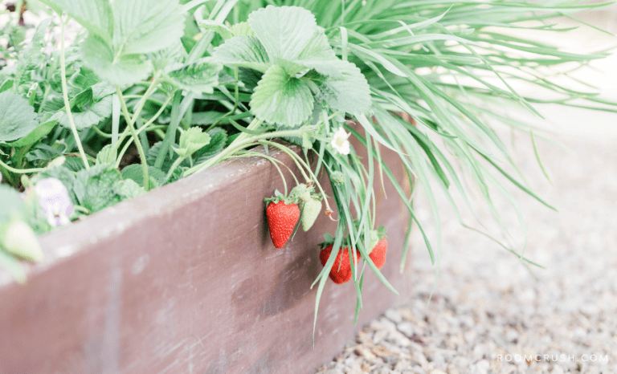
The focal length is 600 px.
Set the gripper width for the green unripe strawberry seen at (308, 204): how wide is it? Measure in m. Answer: 0.014
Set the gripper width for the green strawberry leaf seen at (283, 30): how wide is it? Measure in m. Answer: 0.041
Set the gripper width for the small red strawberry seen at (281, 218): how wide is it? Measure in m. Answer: 0.022
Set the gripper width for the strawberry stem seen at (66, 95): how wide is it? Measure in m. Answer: 0.003
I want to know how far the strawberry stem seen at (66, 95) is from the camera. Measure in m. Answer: 0.360
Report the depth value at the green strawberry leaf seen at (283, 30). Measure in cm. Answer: 37.1
